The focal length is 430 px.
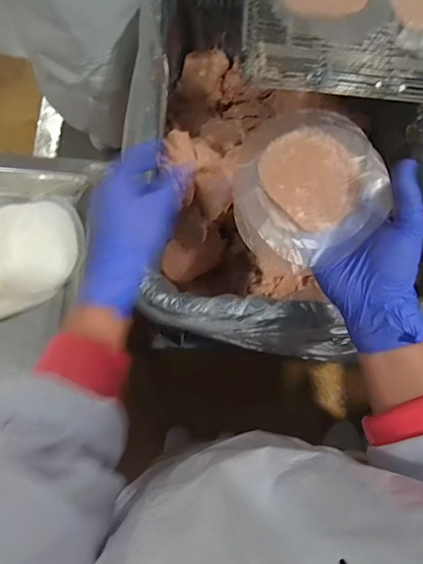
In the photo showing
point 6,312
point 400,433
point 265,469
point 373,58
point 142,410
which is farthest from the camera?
point 142,410

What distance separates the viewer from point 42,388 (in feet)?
1.02

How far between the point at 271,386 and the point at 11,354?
784 millimetres

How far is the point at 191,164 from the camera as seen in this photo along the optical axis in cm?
51.6

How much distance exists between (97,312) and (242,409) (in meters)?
0.87

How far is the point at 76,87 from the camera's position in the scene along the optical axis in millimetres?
810

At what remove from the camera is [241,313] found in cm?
45.5

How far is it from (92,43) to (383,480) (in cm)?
74.8

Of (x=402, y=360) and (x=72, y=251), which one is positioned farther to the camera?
(x=72, y=251)

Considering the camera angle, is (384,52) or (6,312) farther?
(6,312)

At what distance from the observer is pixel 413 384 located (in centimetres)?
35.3

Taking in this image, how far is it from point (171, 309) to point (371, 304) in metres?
0.20

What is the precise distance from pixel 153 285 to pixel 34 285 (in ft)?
0.50

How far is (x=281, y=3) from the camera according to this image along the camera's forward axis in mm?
410

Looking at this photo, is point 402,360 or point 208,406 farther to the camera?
point 208,406

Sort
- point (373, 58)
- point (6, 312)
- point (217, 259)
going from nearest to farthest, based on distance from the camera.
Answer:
point (373, 58) → point (6, 312) → point (217, 259)

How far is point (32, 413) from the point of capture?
304mm

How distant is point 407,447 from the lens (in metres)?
0.34

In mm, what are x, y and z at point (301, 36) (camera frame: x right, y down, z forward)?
(84, -233, 416)

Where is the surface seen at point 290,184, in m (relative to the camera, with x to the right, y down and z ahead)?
(0.066, -0.084, 0.375)

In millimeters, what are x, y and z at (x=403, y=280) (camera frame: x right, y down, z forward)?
(148, -1, 348)

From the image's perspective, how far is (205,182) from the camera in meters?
0.53

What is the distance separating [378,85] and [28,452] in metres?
0.44
